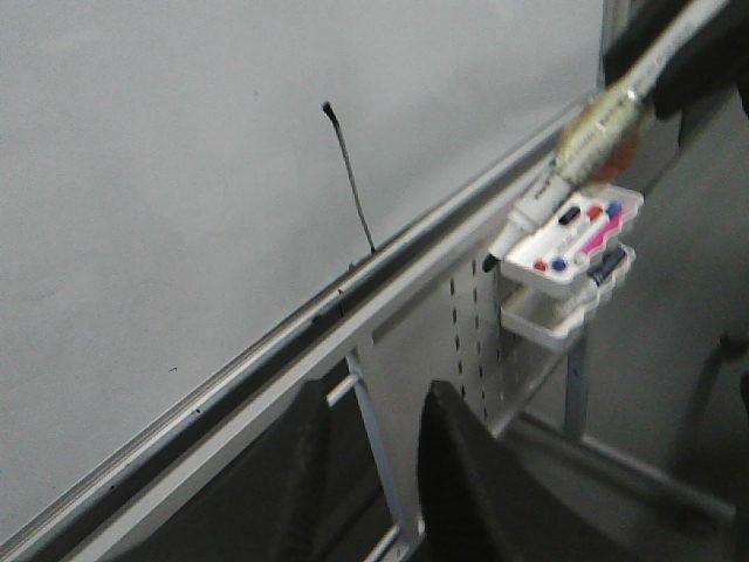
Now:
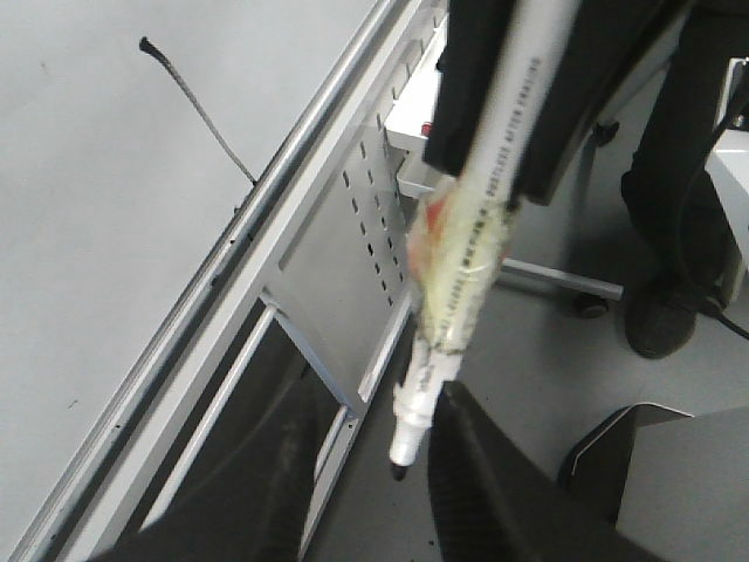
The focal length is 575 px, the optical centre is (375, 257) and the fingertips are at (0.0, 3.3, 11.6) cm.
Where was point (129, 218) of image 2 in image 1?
[270, 227]
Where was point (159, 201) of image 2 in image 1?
[296, 226]
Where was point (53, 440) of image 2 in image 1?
[148, 393]
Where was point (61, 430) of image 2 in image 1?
[157, 387]
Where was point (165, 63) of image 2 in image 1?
[336, 126]
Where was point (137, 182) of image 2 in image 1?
[285, 202]
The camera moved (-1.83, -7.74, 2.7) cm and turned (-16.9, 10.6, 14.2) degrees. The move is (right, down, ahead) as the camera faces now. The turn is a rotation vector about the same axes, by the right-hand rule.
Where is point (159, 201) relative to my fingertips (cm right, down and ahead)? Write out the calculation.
Same point in image 1: (296, 226)
Lens distortion: small
With the camera's turn undone = (296, 226) rotated by (16.9, -10.6, -14.2) degrees = (147, 81)
Disparity in y = 81 − 201 = -120 px
Pixels from centre = 81 − 257 = -176 px
Depth = (focal length × move down − pixels from centre × move ahead) ÷ disparity = (575 × (-7.74) − (-176) × 2.7) ÷ (-120) = (-4450.5 − (-475.2)) ÷ (-120) = -3975.3 ÷ (-120) = 33.1 cm
Right of the camera ≈ -12.3 cm
Down from the camera ≈ -3.2 cm
From the fingertips = (right, down, depth) − fingertips = (-12.3, -3.2, 33.1) − (0.0, 3.3, 11.6) = (-12.3, -6.5, 21.5) cm
Would the fingertips close on that exact spot? no
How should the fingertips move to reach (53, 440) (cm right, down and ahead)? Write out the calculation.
Same point in image 1: (148, 393)
Lens distortion: small
With the camera's turn undone = (148, 393) rotated by (16.9, -10.6, -14.2) degrees = (50, 294)
Disparity in y = 294 − 440 = -146 px
Pixels from centre = 294 − 257 = 37 px
Depth = (focal length × move down − pixels from centre × move ahead) ÷ disparity = (575 × (-7.74) − 37 × 2.7) ÷ (-146) = (-4450.5 − 99.9) ÷ (-146) = -4550.4 ÷ (-146) = 31.2 cm
Right of the camera ≈ -17.2 cm
Down from the camera ≈ 9.8 cm
From the fingertips = (right, down, depth) − fingertips = (-17.2, 9.8, 31.2) − (0.0, 3.3, 11.6) = (-17.2, 6.5, 19.6) cm
Would the fingertips close on that exact spot? no
